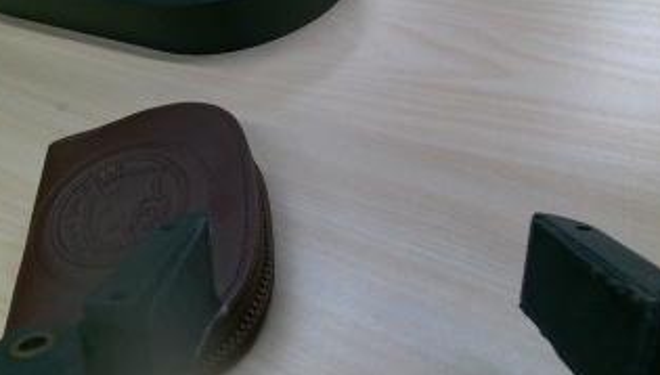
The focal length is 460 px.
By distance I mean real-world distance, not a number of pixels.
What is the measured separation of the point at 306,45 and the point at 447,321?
0.518 ft

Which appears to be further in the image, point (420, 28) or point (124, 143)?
point (420, 28)

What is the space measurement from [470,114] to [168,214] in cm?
12.8

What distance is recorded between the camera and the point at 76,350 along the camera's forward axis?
0.059 m

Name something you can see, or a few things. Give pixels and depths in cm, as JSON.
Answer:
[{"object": "brown pouch", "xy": [135, 221], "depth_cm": 15.3}]

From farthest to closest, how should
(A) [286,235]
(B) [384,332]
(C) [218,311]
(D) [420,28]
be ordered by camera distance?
(D) [420,28], (A) [286,235], (B) [384,332], (C) [218,311]

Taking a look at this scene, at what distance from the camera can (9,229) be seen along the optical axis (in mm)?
194

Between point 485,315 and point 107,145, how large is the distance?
152 millimetres

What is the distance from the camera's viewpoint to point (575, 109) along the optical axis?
18.9 cm

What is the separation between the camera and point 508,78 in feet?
0.671

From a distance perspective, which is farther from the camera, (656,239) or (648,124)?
(648,124)

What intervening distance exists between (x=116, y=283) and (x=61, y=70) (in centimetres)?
23.8

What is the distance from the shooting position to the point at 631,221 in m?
0.157

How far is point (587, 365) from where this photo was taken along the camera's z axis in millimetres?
79

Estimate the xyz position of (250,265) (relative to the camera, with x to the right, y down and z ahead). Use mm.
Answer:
(-24, 24, 138)

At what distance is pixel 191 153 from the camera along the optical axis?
16.8cm

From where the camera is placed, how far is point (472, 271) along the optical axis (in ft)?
0.507

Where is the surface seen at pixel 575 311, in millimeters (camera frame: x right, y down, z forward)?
(45, 23, 82)
